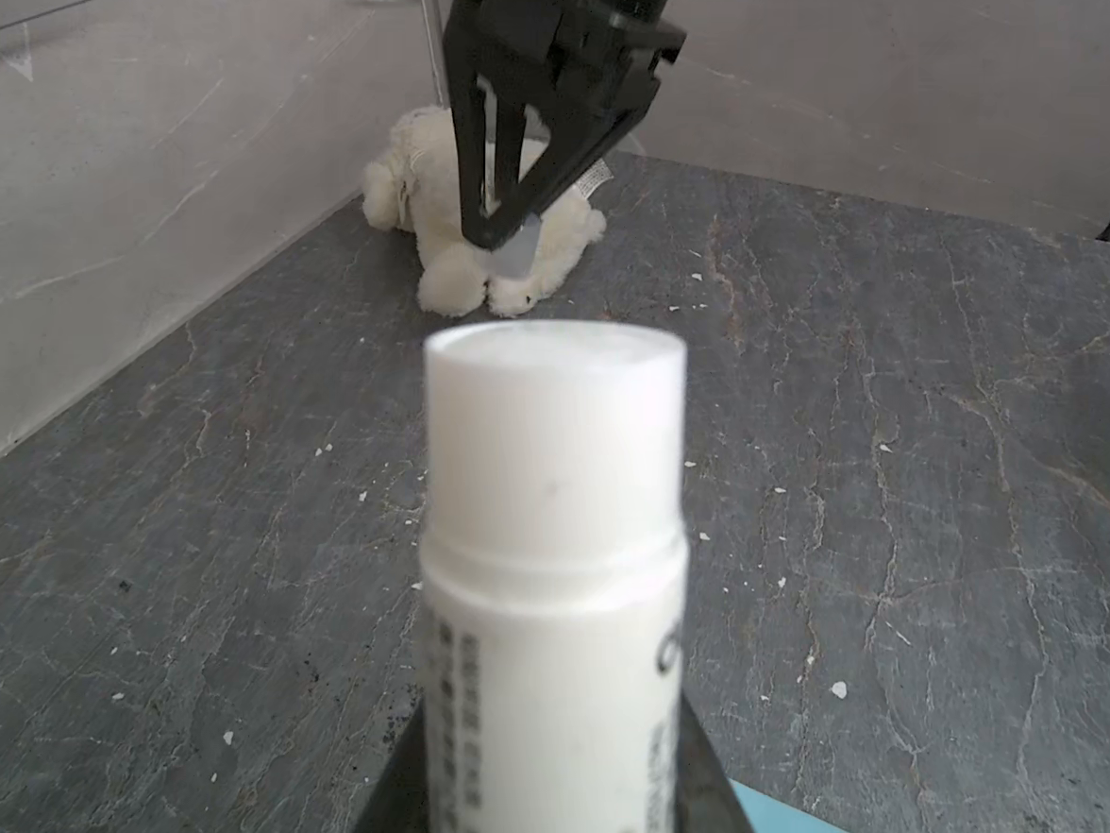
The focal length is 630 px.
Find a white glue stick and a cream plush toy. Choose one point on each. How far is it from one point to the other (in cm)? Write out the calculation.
White glue stick: pixel (552, 554), depth ≈ 5.0 cm
Cream plush toy: pixel (427, 184), depth ≈ 46.0 cm
Difference across the image ≈ 16.1 cm
Depth difference = 46.0 − 5.0 = 41.0 cm
Total distance = √(difference across the image² + depth difference²) = √(16.1² + 41.0²) = 44.0 cm
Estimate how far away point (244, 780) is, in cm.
29.8
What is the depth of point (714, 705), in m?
0.309
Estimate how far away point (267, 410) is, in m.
0.470
